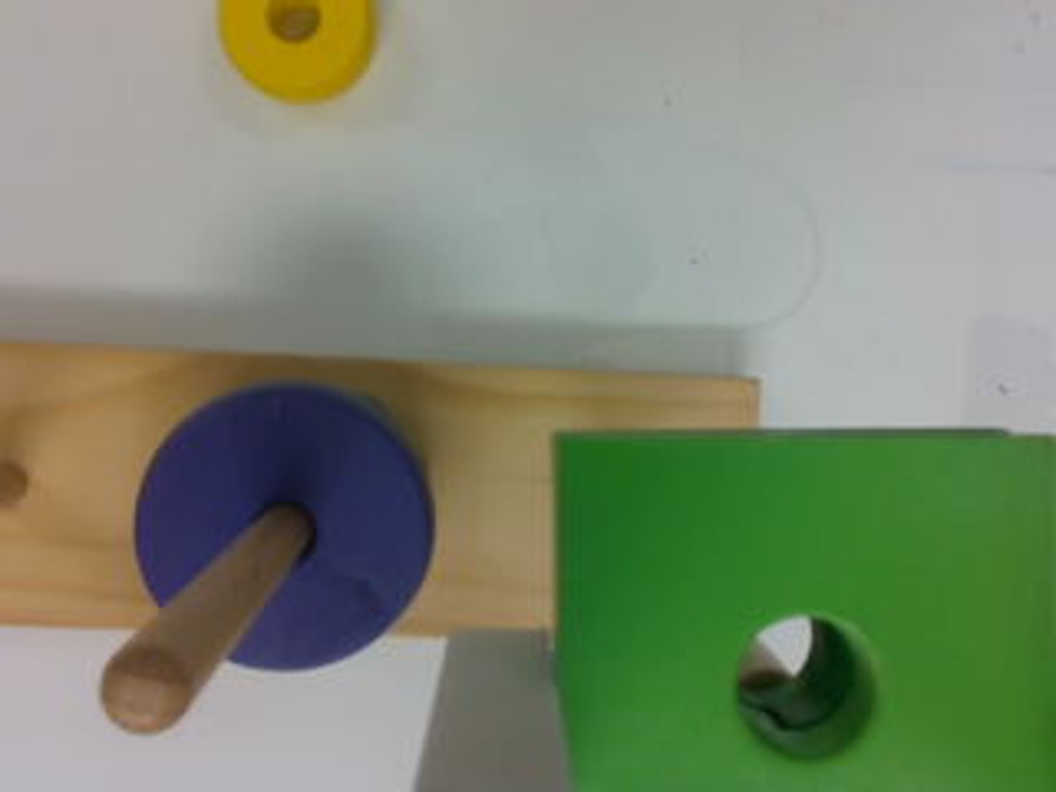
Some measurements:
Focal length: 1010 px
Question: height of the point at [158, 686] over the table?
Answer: Its height is 18.4 centimetres.

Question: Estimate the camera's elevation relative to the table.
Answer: The camera is at 33.5 centimetres.

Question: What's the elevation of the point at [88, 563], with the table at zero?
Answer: It's 1.6 centimetres up.

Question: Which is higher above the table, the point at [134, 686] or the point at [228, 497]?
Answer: The point at [134, 686] is higher.

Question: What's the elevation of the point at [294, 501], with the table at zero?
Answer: It's 6.8 centimetres up.

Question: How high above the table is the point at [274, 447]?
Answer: Its height is 6.9 centimetres.

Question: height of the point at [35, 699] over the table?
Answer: It's 0.0 centimetres up.

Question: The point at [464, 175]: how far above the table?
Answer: It's 0.0 centimetres up.

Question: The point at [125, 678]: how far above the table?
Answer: It's 18.4 centimetres up.

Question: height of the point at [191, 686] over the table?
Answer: Its height is 18.0 centimetres.

